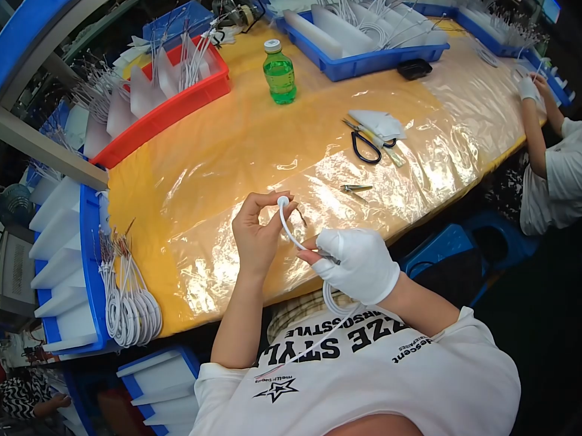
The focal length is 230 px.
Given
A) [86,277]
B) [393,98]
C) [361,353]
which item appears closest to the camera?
[361,353]

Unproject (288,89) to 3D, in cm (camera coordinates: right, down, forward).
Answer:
(-0.1, -27.0, 43.1)

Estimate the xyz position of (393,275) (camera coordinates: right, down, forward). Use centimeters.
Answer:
(11.9, 6.5, 24.1)

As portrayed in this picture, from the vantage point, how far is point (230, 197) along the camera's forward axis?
0.423 meters

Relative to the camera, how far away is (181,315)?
1.224 ft

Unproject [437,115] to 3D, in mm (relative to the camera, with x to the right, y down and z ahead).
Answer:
(343, -238, 421)

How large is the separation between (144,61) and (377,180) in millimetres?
863

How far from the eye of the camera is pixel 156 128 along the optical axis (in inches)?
18.84

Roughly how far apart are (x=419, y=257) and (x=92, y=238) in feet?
2.886

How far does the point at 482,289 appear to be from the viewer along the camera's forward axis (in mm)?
549

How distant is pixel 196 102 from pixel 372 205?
46.0cm

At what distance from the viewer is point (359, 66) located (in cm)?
43.5

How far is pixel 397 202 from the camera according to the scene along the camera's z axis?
0.386 m

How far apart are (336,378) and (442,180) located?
1.314 ft

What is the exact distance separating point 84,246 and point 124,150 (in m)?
0.266

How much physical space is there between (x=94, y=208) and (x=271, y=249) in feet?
1.650

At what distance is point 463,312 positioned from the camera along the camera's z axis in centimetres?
25.5

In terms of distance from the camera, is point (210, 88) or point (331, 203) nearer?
point (331, 203)

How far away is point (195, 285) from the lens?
0.387 m

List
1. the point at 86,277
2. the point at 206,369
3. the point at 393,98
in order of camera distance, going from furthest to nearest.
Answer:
the point at 393,98
the point at 86,277
the point at 206,369

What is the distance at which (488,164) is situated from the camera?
38.5 cm

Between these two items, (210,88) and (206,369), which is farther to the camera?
(210,88)

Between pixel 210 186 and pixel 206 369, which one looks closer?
pixel 206 369
